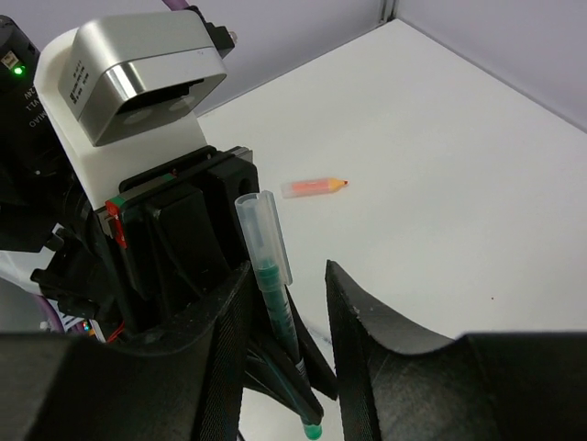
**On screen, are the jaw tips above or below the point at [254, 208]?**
below

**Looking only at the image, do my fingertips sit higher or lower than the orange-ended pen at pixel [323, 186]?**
lower

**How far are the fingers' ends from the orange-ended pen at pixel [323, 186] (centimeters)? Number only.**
41.4

